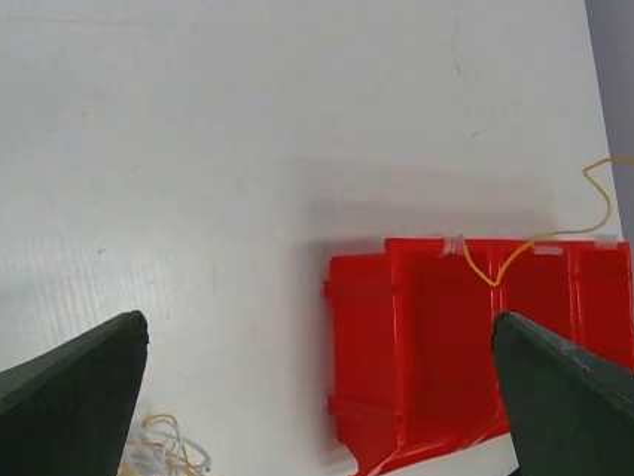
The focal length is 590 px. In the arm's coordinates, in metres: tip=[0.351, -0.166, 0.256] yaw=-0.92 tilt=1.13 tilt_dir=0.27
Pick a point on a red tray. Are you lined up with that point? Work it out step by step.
Red tray: at (444, 393)
Going straight down, the gripper lands at: (57, 322)
Offset right in the image: about 0.313 m
Offset up in the image: about -0.060 m
Image right, in the arm's axes = (cos(yaw), sin(yaw)) = (cos(-0.92), sin(-0.92)) = (0.606, -0.796)
Image up, in the arm's axes = (-sin(yaw), cos(yaw)) = (0.796, 0.606)
Move = offset right * image right + offset up * image up = 0.313 * (0.606, -0.796) + (-0.060) * (0.796, 0.606) = (0.142, -0.286) m
New position = tip + move = (0.351, -0.166) + (0.142, -0.286) = (0.493, -0.452) m
Length of the move = sqrt(0.142^2 + (-0.286)^2) = 0.319 m
Lined up (within 0.02 m)? 0.319 >= 0.02, so no
